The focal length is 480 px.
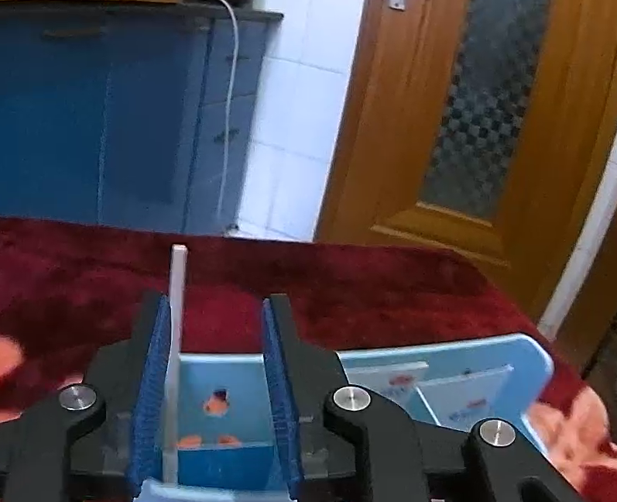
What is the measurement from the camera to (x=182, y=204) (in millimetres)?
1269

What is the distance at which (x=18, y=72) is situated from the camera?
57.3 cm

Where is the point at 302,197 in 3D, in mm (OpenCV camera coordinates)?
(-21, -183, 1630)

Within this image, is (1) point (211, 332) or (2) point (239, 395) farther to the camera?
(1) point (211, 332)

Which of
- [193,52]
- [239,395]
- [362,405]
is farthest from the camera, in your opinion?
[193,52]

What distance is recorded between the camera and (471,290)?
1.564 feet

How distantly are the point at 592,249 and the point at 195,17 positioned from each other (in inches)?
52.18

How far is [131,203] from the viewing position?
3.369 ft

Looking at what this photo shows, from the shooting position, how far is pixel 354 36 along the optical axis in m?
1.35

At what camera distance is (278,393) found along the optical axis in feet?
0.30

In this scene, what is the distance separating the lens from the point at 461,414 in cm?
23.8

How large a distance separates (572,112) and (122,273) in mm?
1353

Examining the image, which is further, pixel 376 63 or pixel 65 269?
pixel 376 63

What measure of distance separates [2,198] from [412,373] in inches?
27.24

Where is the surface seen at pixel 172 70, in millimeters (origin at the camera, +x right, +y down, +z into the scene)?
(-296, -396, 973)

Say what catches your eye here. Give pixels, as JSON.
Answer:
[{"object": "pale chopstick", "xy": [176, 349]}]

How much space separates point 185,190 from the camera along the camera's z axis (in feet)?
4.10

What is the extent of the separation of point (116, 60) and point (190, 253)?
0.56m
